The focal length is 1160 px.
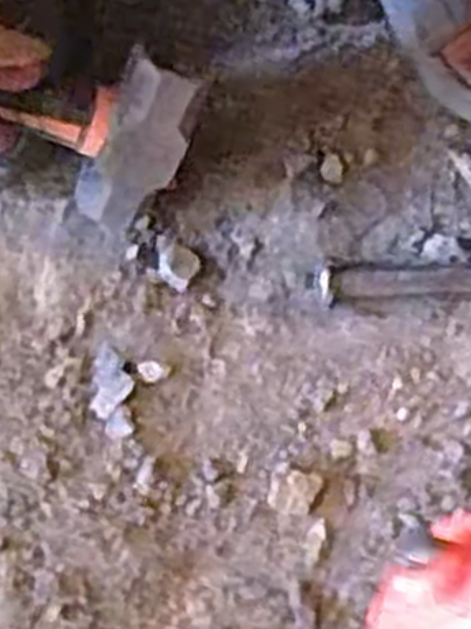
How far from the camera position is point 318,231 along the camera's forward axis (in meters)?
0.612

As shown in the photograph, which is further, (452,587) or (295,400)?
(295,400)

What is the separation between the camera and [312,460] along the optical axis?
59.7 centimetres

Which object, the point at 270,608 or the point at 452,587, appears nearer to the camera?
the point at 452,587

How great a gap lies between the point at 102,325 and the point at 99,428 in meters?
0.053

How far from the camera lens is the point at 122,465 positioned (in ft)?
1.923

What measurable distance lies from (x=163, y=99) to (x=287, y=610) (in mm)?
255

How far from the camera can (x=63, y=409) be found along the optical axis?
1.938 ft

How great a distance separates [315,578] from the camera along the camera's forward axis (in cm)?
58.5

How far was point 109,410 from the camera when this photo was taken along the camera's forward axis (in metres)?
0.591

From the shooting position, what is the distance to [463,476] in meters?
0.597

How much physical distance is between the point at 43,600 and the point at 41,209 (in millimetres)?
198

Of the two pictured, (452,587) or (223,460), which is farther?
(223,460)

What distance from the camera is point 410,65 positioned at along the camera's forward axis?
0.632m

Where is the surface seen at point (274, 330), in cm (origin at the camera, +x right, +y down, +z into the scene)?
(2.0, 0.8, 60.8)

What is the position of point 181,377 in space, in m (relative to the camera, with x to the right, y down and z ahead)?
(-0.028, 0.032, 0.600)

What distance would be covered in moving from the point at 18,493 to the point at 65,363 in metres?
0.069

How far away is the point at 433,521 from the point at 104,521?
0.163 meters

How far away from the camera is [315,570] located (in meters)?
0.585

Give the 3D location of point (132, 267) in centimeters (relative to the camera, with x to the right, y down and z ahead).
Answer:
(-5.4, -2.5, 60.3)

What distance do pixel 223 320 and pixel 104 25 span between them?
0.177 meters
